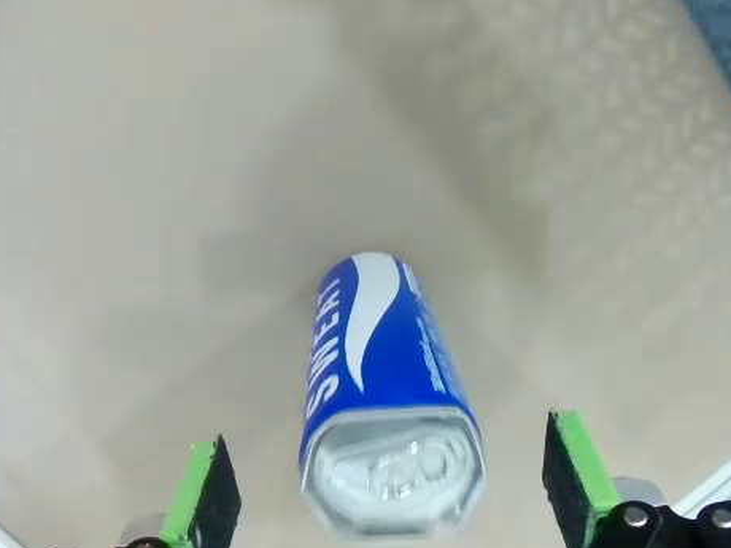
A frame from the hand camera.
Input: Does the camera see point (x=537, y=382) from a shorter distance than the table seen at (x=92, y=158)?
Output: No
